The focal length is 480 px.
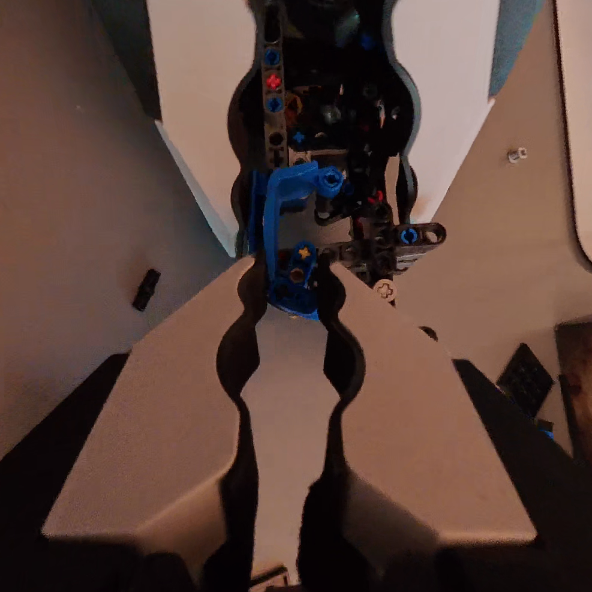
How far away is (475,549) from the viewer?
6.2 centimetres

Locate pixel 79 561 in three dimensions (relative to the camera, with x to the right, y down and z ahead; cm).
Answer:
(-2.7, 3.3, 5.9)

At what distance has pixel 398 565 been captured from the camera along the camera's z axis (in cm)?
6.0

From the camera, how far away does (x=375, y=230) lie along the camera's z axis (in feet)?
0.509

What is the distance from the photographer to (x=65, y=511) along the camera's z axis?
0.065 meters

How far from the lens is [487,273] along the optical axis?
269 millimetres

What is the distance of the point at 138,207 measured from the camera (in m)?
0.187

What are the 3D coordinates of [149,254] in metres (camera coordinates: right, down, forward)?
(-0.057, -0.015, 0.186)

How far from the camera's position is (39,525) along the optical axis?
0.206ft

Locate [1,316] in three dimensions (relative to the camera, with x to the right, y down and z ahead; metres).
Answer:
(-0.099, 0.007, 0.160)

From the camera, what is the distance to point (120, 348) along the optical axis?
0.579ft

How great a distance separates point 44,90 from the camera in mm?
177
